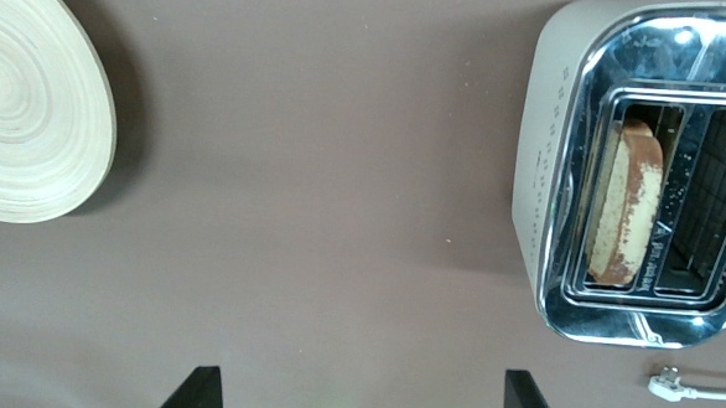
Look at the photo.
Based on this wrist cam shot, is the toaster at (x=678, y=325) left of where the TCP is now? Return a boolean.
False

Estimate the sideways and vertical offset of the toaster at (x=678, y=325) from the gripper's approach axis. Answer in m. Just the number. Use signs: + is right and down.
[0.222, 0.053]

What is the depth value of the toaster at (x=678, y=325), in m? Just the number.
0.357

